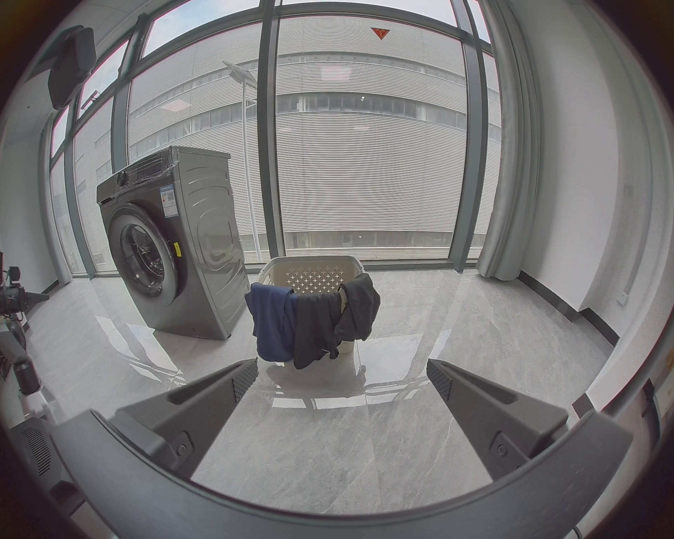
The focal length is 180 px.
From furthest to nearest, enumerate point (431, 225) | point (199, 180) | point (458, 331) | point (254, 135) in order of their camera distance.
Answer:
point (431, 225), point (254, 135), point (458, 331), point (199, 180)

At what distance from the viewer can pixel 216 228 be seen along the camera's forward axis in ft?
2.289

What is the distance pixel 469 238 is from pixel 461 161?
61.3cm

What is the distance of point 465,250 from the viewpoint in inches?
51.12

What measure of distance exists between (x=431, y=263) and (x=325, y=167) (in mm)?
1121

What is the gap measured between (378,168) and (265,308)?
1.151 meters

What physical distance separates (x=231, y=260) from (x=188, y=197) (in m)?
0.392

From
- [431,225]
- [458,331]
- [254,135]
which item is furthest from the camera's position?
[431,225]

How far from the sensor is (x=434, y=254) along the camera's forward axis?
1488mm

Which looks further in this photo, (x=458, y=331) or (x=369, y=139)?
(x=369, y=139)

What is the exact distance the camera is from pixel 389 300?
1068mm

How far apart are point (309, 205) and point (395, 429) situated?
1.312 metres

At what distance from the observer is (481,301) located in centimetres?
101.5

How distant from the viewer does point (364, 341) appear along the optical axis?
0.791 meters

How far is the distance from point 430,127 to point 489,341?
1421 millimetres

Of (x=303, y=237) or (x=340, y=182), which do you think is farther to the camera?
(x=303, y=237)

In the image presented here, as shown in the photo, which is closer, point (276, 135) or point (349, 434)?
point (349, 434)

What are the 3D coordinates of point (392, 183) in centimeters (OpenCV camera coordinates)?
(39.7, -61.9, 120.9)

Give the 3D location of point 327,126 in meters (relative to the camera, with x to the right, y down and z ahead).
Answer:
(-0.065, -0.941, 1.012)

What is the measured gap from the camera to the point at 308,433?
44.2 cm

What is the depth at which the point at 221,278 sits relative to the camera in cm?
74.0

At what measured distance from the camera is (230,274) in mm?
816

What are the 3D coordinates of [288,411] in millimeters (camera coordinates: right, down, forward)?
(-164, 475, 503)
